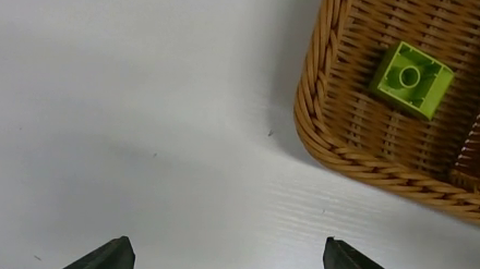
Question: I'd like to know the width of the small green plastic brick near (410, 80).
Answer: 1.8in.

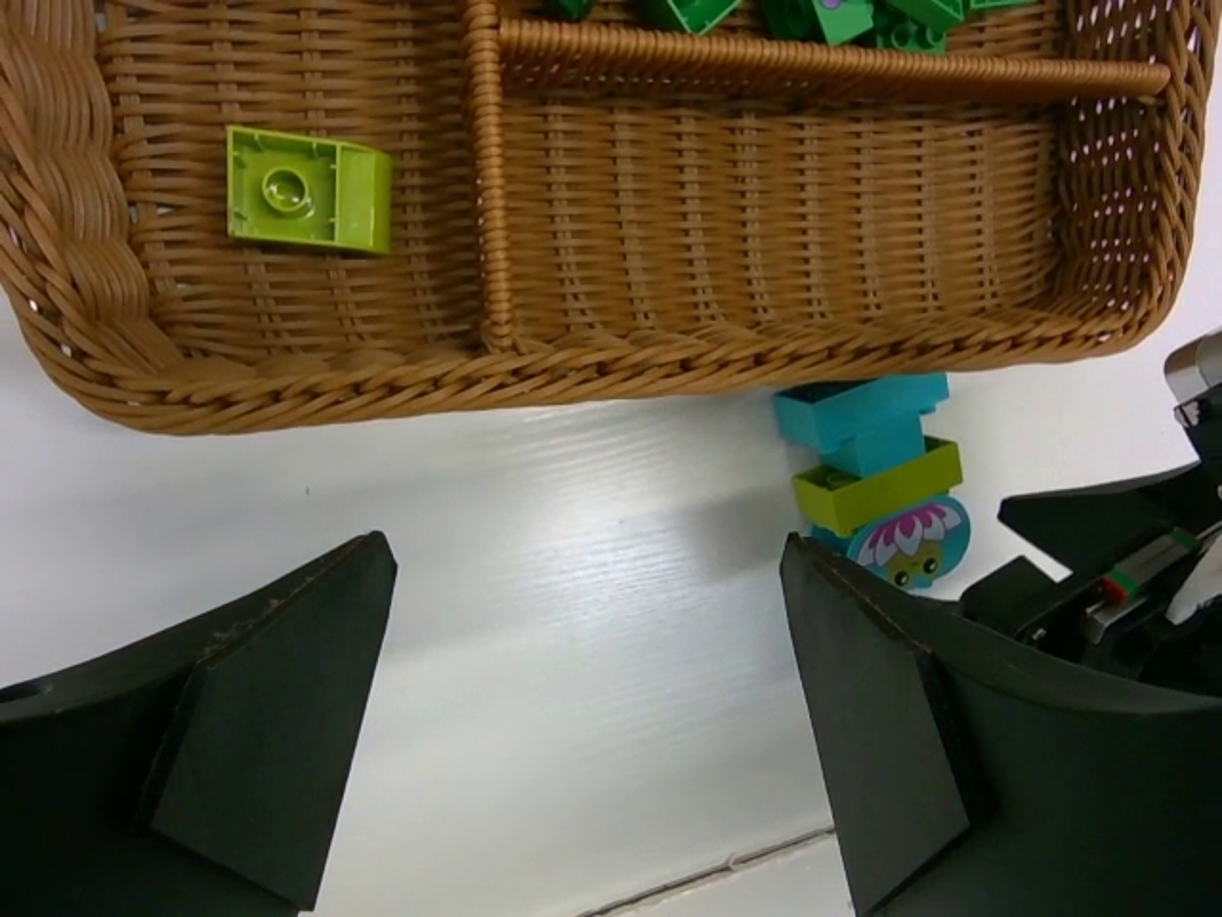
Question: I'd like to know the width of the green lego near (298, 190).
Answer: 1.2in.

